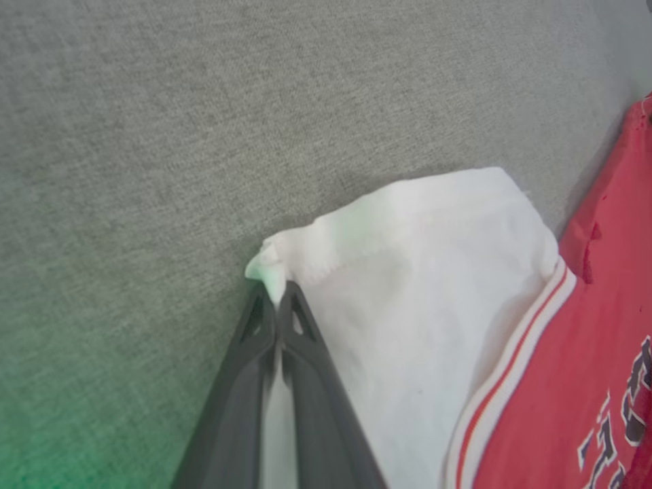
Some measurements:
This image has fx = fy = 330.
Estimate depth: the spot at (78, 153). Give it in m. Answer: 0.077 metres, roughly.
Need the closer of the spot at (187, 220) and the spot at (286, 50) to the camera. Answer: The spot at (187, 220) sits closer.
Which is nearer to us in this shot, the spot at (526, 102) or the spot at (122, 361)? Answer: It looks like the spot at (122, 361) is nearer.
